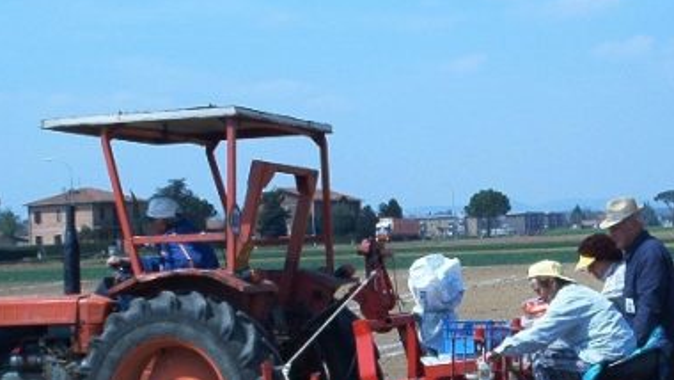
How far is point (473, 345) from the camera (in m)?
7.40
